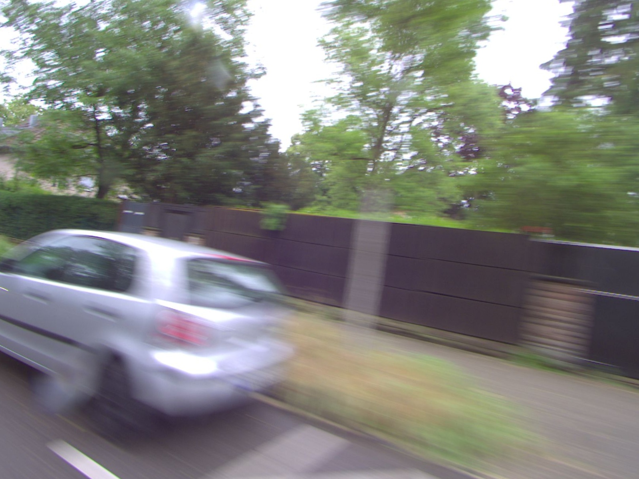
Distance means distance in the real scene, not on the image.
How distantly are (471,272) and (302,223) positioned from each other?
374cm

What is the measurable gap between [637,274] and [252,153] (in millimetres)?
9439

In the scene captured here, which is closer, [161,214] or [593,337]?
[593,337]

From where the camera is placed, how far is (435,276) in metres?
7.58

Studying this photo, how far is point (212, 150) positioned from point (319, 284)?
603 centimetres

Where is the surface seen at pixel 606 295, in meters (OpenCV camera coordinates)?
(4.71, 0.89, 6.70)

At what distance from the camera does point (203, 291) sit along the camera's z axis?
11.4 feet

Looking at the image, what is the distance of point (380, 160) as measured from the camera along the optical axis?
4.89m

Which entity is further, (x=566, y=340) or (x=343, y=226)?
(x=343, y=226)

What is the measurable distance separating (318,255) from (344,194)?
41.7 feet

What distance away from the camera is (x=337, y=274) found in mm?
8550

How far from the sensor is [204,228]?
34.9 feet

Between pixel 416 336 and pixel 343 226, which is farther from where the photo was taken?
pixel 343 226

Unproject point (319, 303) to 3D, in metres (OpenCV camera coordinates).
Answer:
(-0.02, 1.37, 8.77)

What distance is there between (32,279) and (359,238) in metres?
5.97

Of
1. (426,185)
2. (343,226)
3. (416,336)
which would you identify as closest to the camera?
(416,336)

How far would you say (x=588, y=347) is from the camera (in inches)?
267

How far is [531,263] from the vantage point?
684 centimetres

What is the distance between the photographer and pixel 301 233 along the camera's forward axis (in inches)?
355

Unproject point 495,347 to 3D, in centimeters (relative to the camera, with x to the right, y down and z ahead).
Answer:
(306, 181, 699)

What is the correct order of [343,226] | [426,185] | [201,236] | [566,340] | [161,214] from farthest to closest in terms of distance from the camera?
[426,185] > [161,214] > [201,236] > [343,226] > [566,340]

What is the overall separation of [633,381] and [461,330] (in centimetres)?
277

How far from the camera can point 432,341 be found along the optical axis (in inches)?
294
